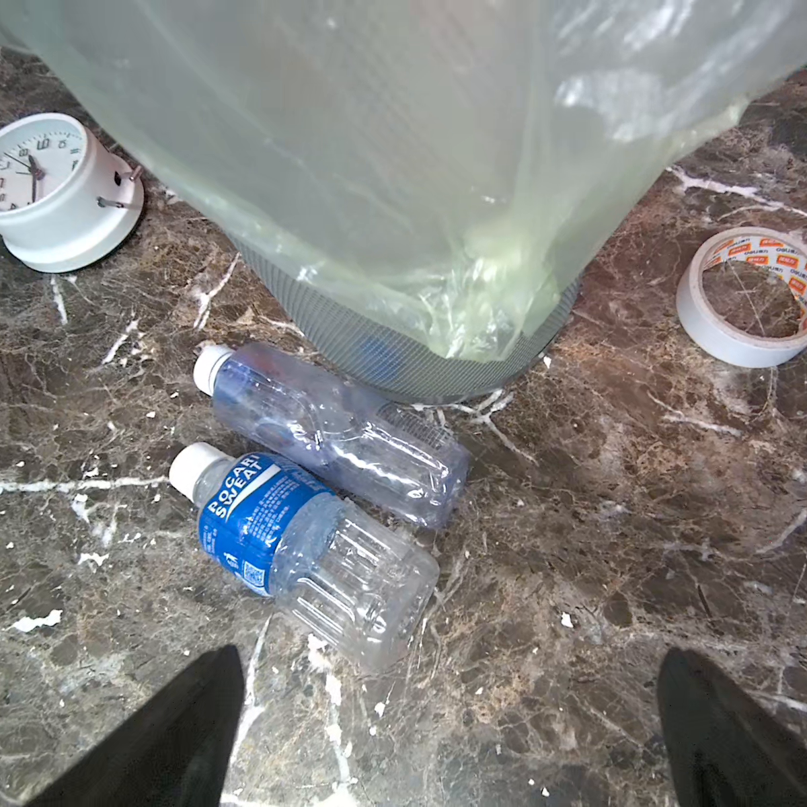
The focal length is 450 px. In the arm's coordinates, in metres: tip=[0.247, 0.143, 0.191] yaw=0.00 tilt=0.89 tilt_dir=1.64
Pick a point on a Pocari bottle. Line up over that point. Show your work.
Pocari bottle: at (316, 552)
Spot straight below the gripper: (470, 647)
Offset right in the image ≈ -0.073 m
Offset up in the image ≈ 0.042 m
Image right, in the arm's axes = (cos(yaw), sin(yaw)) = (cos(0.00), sin(0.00)) = (1.000, 0.000)
Image up, in the arm's axes = (-sin(yaw), cos(yaw)) = (0.000, 1.000)
Move = offset right × image right + offset up × image up = -0.073 × (1.000, 0.000) + 0.042 × (0.000, 1.000) = (-0.073, 0.042) m
New position = tip + move = (0.247, 0.143) + (-0.073, 0.042) = (0.174, 0.185) m
Distance to move = √((-0.073)² + 0.042²) = 0.084 m
Already lined up (within 0.02 m)? 0.084 ≥ 0.02, so no
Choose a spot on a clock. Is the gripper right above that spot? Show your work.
Clock: at (50, 196)
Spot straight below the gripper: (470, 647)
Offset right in the image ≈ -0.296 m
Offset up in the image ≈ 0.285 m
Image right, in the arm's axes = (cos(yaw), sin(yaw)) = (cos(0.00), sin(0.00)) = (1.000, 0.000)
Image up, in the arm's axes = (-sin(yaw), cos(yaw)) = (0.000, 1.000)
Move = offset right × image right + offset up × image up = -0.296 × (1.000, 0.000) + 0.285 × (0.000, 1.000) = (-0.296, 0.285) m
New position = tip + move = (0.247, 0.143) + (-0.296, 0.285) = (-0.049, 0.428) m
Distance to move = √((-0.296)² + 0.285²) = 0.411 m
Lined up (within 0.02 m)? 0.411 ≥ 0.02, so no
